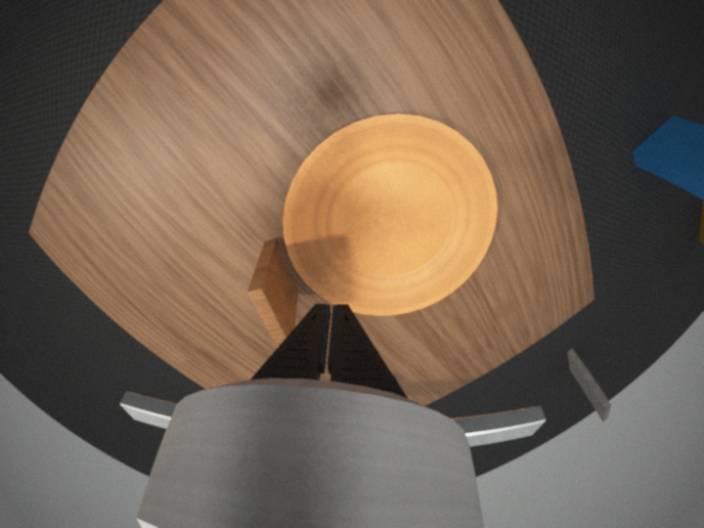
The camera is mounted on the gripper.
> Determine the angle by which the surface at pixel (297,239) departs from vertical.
about 74 deg
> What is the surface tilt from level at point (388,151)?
about 18 deg
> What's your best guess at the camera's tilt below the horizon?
about 58 deg
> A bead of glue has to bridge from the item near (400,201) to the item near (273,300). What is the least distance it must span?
about 1.1 centimeters
